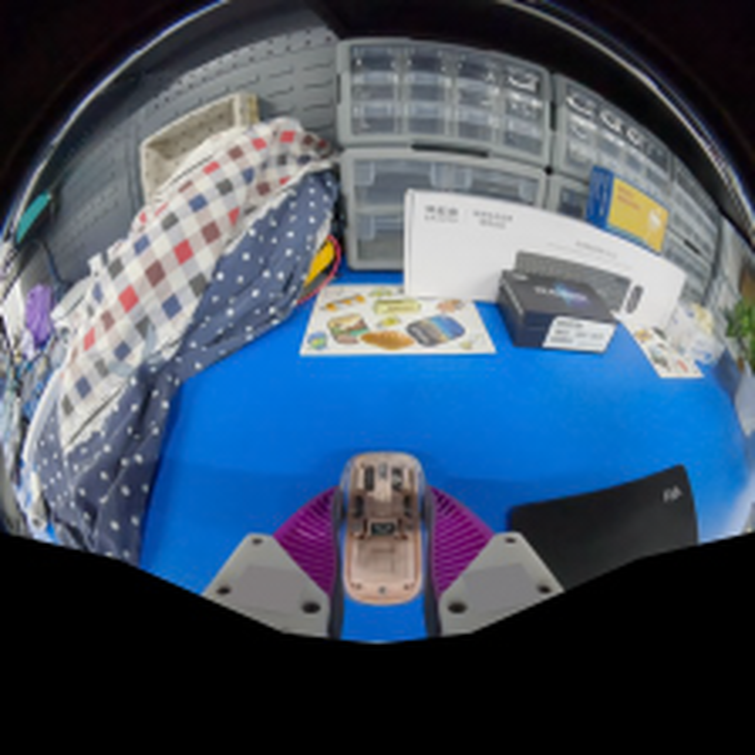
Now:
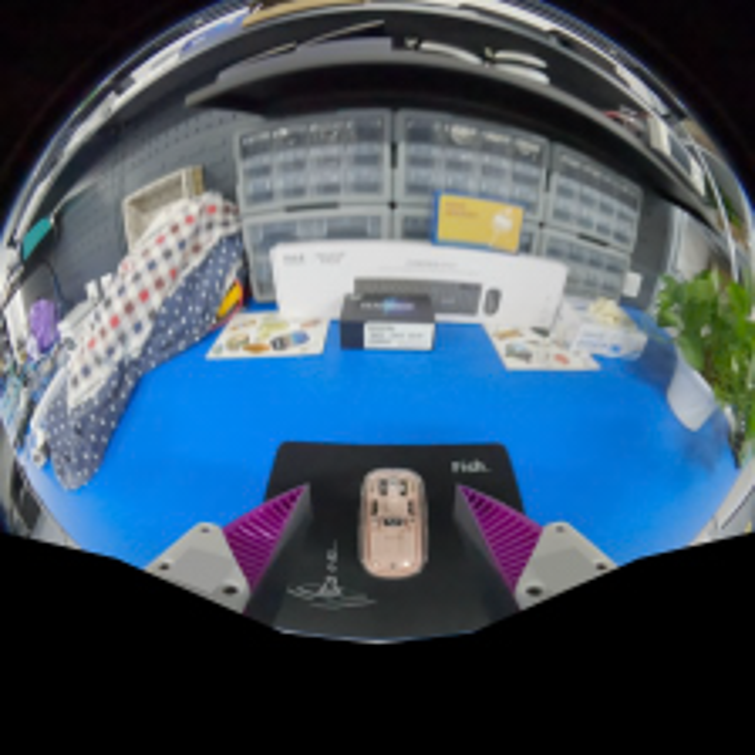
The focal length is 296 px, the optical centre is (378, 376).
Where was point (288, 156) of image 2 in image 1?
[421, 79]
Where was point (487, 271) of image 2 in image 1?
[637, 266]
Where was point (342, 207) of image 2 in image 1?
[491, 158]
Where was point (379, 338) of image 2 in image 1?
[562, 336]
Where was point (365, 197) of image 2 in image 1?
[521, 153]
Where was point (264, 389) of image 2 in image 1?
[437, 414]
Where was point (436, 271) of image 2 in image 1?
[600, 258]
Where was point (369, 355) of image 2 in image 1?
[548, 356]
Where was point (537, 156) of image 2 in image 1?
[663, 161]
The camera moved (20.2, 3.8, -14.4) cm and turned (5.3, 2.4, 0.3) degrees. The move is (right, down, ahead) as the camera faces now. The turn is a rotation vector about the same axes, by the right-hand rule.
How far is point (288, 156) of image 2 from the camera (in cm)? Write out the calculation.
Same point in image 1: (421, 79)
Lens distortion: too large to triangulate
Estimated depth ≈ 39.4 cm
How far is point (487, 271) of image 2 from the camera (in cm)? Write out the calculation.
Same point in image 1: (637, 266)
Lens distortion: too large to triangulate
Estimated depth ≈ 46.6 cm
